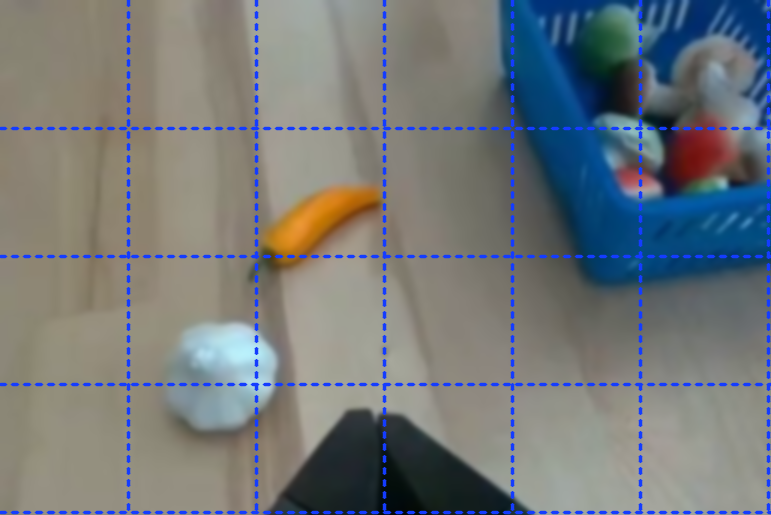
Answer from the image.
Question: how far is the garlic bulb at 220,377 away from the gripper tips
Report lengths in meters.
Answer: Around 0.104 metres to the garlic bulb at 220,377.

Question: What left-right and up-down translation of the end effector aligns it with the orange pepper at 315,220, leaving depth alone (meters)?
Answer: Move 0.012 metres left and 0.003 metres up.

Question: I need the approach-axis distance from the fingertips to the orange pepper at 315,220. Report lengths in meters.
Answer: Estimated 0.154 metres.

